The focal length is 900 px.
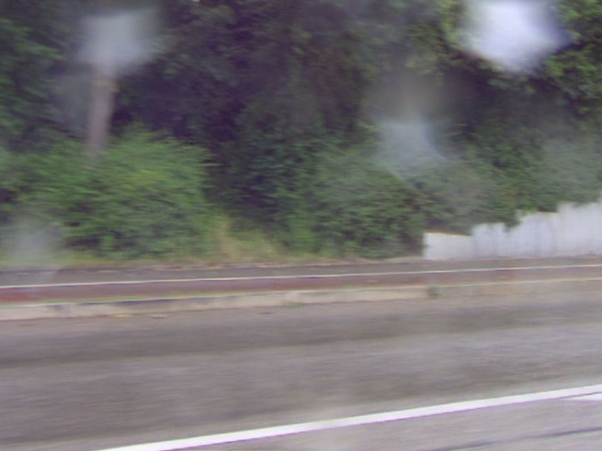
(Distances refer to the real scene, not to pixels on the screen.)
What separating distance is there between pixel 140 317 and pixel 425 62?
7.33 meters

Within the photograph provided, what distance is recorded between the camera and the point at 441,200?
15693mm

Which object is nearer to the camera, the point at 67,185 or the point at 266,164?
the point at 67,185

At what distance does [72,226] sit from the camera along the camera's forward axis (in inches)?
499

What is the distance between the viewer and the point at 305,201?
50.2 ft

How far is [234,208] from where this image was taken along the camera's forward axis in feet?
54.2

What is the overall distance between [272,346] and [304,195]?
8.52ft

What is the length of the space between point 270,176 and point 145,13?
5462 mm

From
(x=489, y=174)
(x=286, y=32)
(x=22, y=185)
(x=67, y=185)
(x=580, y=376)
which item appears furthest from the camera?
(x=580, y=376)

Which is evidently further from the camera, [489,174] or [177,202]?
[489,174]

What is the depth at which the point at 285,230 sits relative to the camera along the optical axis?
14893mm

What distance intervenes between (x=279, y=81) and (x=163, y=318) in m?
8.35

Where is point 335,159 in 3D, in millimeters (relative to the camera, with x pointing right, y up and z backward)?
(523, 1039, -15062)

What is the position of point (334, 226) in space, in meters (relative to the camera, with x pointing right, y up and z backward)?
(0.48, 0.00, -14.83)

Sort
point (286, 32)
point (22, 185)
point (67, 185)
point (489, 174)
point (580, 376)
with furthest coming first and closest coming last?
1. point (580, 376)
2. point (489, 174)
3. point (286, 32)
4. point (22, 185)
5. point (67, 185)

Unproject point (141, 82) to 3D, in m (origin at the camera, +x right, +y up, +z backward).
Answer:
(-3.04, 2.62, -16.96)

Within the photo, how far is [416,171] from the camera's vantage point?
15072mm

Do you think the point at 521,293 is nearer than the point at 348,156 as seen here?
Yes

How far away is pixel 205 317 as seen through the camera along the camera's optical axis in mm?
9211

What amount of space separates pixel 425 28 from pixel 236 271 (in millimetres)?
5291

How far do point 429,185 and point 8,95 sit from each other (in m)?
6.96

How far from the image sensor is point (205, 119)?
58.4 ft

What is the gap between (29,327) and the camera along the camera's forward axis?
815 cm
